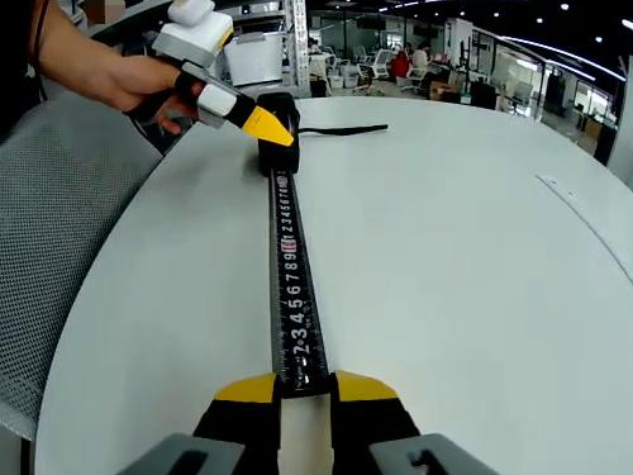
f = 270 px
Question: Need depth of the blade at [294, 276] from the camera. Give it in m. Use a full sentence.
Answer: From the lens, the blade at [294, 276] is about 0.165 m away.

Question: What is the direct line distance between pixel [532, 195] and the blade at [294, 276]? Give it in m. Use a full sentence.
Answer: Between pixel [532, 195] and the blade at [294, 276], the distance is 0.319 m.

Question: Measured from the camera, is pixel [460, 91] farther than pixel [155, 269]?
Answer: Yes

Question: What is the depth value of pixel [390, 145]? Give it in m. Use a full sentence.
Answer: The distance from the camera to pixel [390, 145] comes out to 0.355 m.

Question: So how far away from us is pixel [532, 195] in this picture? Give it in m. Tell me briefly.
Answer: The camera sees pixel [532, 195] at a depth of 0.261 m.

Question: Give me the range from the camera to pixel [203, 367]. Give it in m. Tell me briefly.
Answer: The distance between the lens and pixel [203, 367] is 0.127 m.

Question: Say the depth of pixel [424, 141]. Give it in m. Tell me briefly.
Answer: The image puts pixel [424, 141] at a depth of 0.373 m.

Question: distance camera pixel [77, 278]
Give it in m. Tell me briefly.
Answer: Pixel [77, 278] appears at a camera distance of 0.197 m.

